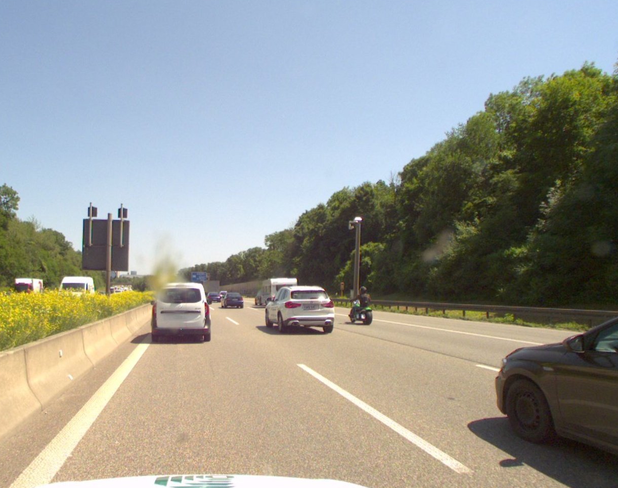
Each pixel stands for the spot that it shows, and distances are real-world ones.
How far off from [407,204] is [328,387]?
53.5 m

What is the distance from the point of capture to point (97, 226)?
58.9 feet

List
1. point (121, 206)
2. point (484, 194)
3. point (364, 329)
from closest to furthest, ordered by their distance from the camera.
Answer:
point (121, 206)
point (364, 329)
point (484, 194)

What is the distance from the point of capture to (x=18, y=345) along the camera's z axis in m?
5.71

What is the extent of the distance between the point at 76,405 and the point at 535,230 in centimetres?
3732

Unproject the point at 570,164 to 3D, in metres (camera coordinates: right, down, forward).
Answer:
(18.44, -5.55, 43.03)

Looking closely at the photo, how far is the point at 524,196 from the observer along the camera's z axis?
138ft

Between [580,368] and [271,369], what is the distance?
554 centimetres

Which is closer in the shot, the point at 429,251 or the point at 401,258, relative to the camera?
the point at 429,251

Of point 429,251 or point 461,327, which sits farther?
point 429,251

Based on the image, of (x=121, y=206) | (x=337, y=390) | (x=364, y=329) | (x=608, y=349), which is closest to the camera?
(x=608, y=349)

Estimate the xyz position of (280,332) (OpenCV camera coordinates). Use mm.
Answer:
(-1136, 3172, 17884)

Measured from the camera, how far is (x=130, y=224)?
18.7m

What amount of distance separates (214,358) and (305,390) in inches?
159

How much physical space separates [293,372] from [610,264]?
26097 mm

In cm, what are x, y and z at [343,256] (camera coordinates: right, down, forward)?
(455, 216, 8007)

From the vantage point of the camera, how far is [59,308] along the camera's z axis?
863cm

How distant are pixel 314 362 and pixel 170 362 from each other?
3.01 metres

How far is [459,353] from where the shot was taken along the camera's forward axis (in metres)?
12.4

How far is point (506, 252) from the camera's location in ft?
121

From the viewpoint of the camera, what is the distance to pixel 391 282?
193 feet

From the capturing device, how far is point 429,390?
7815 millimetres

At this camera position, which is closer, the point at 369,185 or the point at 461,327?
the point at 461,327
